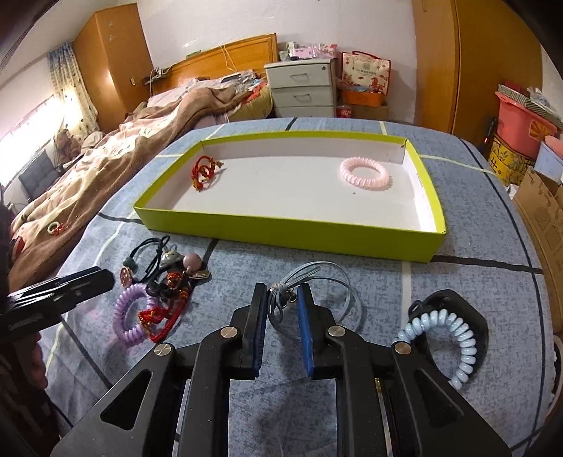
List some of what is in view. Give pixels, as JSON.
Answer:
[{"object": "pale blue coil hair tie", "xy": [453, 337]}, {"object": "red knotted bracelet", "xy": [203, 172]}, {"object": "pink coil hair tie", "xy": [365, 174]}]

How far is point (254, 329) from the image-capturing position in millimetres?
77

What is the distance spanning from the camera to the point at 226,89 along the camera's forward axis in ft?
3.641

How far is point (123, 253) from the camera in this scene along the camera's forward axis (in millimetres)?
193

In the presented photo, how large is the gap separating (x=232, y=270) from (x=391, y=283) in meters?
0.114

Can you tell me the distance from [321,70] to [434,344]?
1.315 meters

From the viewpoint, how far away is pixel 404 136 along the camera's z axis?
265 millimetres

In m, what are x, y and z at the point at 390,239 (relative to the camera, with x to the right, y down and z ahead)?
(0.070, 0.002, 0.126)

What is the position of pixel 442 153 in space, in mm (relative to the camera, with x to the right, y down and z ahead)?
(231, -118, 226)

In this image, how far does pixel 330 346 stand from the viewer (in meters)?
0.071

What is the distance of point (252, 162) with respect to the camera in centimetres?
26.1

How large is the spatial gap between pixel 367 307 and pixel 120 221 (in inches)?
11.63

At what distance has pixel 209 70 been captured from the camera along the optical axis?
1.401 m

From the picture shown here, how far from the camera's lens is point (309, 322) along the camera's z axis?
0.266 feet

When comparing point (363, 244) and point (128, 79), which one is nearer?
point (363, 244)

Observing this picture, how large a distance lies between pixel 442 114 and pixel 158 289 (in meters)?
1.230

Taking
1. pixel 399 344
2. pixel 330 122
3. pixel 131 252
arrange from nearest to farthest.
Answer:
pixel 399 344
pixel 131 252
pixel 330 122

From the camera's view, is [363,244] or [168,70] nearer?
[363,244]
